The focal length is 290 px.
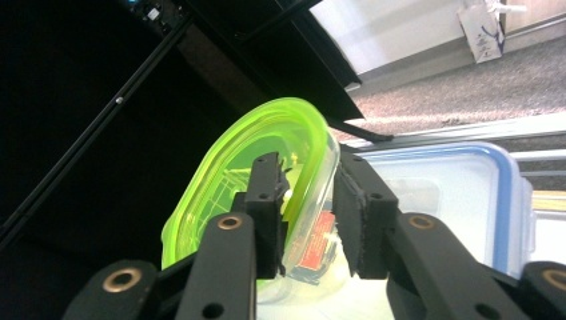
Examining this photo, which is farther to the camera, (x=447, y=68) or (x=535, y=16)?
(x=447, y=68)

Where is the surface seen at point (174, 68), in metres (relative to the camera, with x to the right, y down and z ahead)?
(-0.446, -0.376, 1.193)

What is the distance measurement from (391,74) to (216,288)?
1892 mm

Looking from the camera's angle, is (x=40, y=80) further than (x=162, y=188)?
No

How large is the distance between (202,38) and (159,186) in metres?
0.66

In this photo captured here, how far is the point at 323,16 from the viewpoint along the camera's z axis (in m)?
1.66

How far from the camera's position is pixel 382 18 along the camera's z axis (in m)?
1.50

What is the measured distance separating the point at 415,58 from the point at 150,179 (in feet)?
4.86

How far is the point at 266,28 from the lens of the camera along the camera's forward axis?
117.7 centimetres

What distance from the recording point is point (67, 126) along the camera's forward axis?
95.1 cm

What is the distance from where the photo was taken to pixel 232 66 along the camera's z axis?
1376mm

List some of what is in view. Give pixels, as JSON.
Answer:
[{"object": "green-lidded tub", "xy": [307, 192]}]

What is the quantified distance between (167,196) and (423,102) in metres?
1.28

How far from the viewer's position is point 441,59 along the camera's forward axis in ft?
4.91

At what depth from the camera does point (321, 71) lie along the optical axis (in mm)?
1256

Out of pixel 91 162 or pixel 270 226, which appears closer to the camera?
pixel 270 226

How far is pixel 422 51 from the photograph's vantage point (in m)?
1.55

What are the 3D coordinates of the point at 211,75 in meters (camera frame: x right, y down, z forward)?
(-0.321, -0.382, 1.311)
